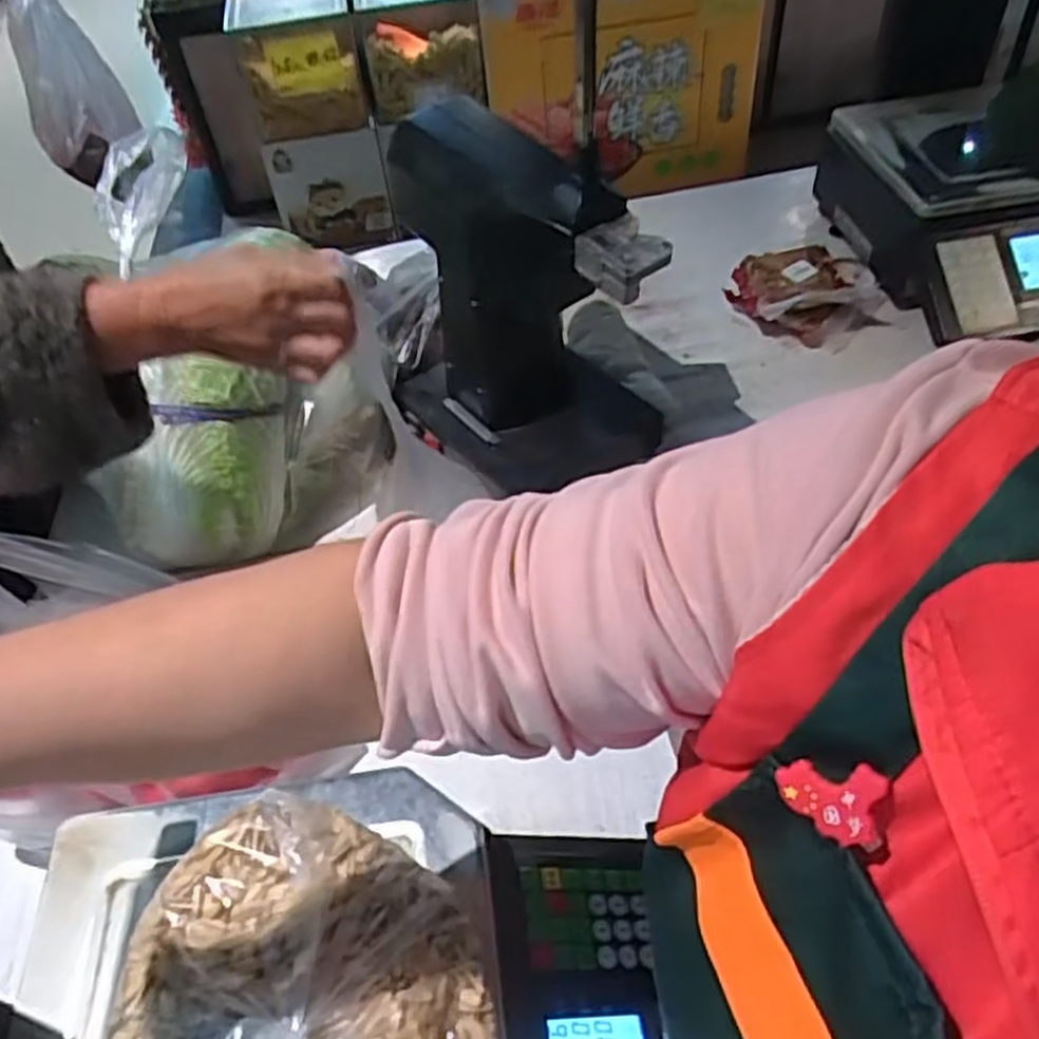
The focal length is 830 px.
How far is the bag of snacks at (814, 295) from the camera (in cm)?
103.6
